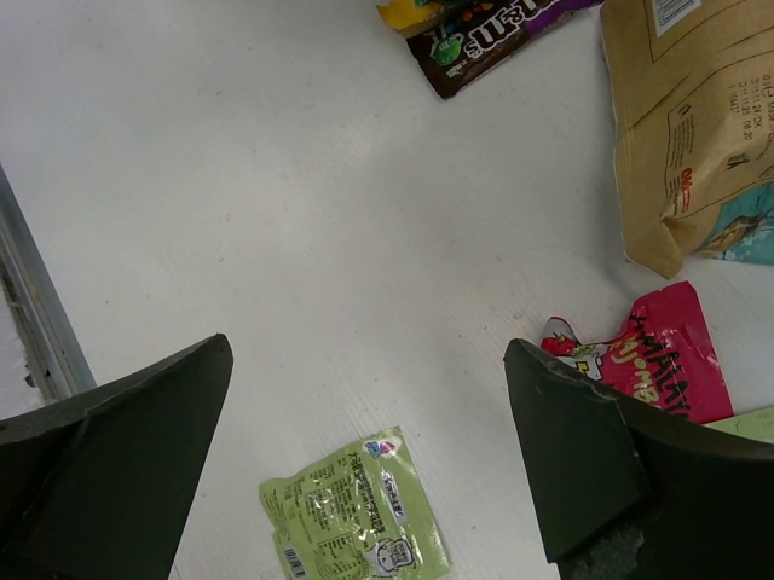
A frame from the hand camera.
> What distance lies between the light green packet near (353, 518) and the tips of the gripper in centimetres?
The gap is 18.2 cm.
> depth from camera for the tan chip bag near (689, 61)
In centimetres, please.
Somewhere near 23.0 cm.
> The red packet near (659, 361) sits on which side of the fingers, left or right?
right
> How far ahead of the fingertips is the red packet near (659, 361), measured along the gripper's pointing direction in centimetres?
6.1 cm forward.
> Quick one: is the tan chip bag leftward of the tool tip? Yes or no?
No
